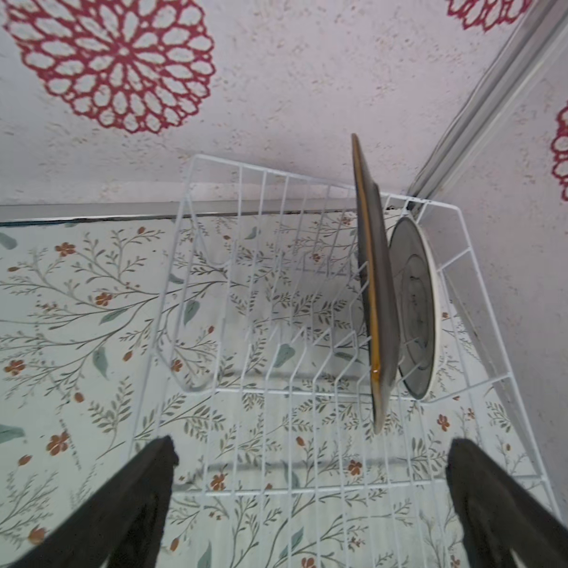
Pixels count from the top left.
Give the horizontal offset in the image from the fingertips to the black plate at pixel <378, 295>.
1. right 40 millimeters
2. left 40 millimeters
1. right 40 millimeters
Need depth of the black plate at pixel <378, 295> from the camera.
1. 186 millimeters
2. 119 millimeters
1. 186 millimeters
